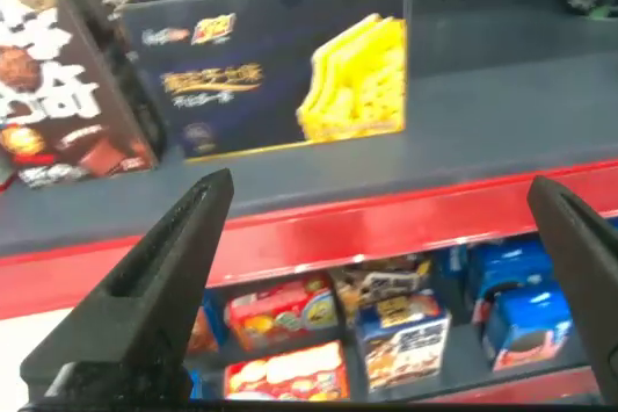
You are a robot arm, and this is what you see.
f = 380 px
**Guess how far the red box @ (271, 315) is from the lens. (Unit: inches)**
Somewhere near 23.0 inches.

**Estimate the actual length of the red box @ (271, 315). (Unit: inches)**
About 6.2 inches, I think.

